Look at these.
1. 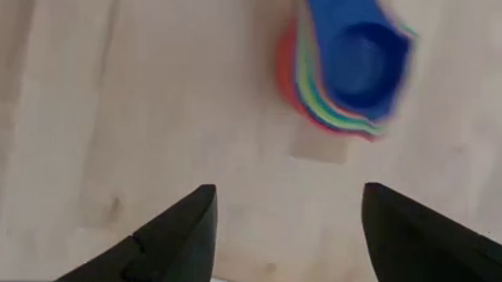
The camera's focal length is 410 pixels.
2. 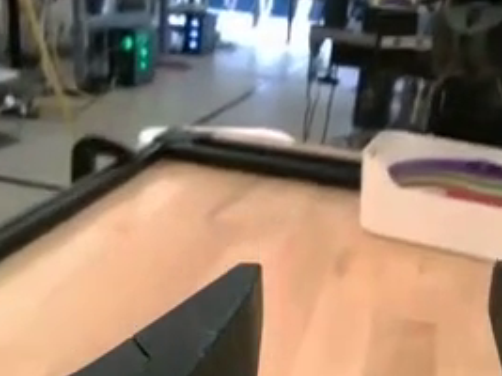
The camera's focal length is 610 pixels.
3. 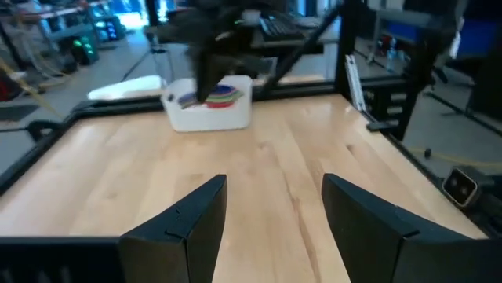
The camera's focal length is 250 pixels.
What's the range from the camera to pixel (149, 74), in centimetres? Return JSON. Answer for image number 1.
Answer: {"estimate_cm": 26.6}
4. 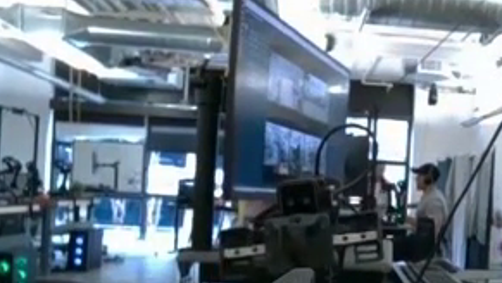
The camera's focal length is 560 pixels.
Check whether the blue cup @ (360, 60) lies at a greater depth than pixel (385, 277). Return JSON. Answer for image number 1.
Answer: {"estimate": true}
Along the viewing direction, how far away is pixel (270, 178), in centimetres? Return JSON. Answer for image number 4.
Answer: {"estimate_cm": 130.1}
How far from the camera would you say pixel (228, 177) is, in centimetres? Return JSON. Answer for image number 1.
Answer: {"estimate_cm": 29.6}
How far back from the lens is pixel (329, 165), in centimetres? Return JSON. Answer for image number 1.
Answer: {"estimate_cm": 31.3}
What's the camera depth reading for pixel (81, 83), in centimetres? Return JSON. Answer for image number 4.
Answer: {"estimate_cm": 649.4}
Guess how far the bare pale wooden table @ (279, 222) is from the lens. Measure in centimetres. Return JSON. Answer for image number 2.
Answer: {"estimate_cm": 63.1}
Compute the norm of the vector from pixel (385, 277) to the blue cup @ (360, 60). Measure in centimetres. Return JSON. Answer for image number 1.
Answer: {"estimate_cm": 15.8}
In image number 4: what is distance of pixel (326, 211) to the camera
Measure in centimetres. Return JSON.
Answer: {"estimate_cm": 64.3}
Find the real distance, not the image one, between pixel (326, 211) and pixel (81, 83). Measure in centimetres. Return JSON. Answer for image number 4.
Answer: {"estimate_cm": 616.3}
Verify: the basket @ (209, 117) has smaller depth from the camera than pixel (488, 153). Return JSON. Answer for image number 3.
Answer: {"estimate": true}
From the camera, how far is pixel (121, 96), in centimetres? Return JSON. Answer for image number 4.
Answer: {"estimate_cm": 640.7}
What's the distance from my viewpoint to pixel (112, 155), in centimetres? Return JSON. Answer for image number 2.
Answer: {"estimate_cm": 73.4}
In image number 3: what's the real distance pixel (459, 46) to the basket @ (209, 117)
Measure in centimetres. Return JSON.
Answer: {"estimate_cm": 285.7}
